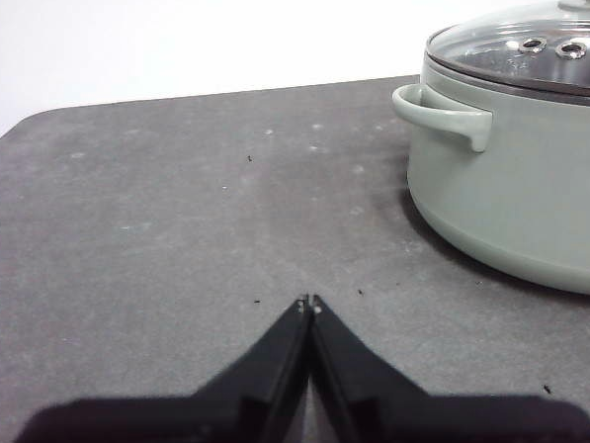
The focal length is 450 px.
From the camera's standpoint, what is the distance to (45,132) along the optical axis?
0.665m

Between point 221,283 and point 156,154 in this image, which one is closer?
point 221,283

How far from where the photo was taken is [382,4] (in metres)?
0.729

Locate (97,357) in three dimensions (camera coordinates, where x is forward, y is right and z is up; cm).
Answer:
(28.3, -12.2, -8.4)

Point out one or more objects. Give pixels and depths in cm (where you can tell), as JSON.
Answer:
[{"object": "lid", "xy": [539, 50]}, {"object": "steamer", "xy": [519, 179], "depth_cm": 25.7}]

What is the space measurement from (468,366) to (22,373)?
264mm

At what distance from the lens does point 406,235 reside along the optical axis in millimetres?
368

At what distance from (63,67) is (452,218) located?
0.681m

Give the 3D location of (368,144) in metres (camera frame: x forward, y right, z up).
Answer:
(0.532, 0.087, 0.092)

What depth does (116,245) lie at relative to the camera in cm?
38.7

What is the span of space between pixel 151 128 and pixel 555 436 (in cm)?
65.4

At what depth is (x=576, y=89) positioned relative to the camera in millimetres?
224

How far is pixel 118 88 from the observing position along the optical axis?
0.757 meters

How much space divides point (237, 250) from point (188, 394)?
5.36 inches

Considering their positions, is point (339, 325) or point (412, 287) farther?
point (412, 287)

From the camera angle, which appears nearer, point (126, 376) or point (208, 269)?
point (126, 376)

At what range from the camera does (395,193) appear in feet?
1.408

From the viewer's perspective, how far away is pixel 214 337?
28.8 cm
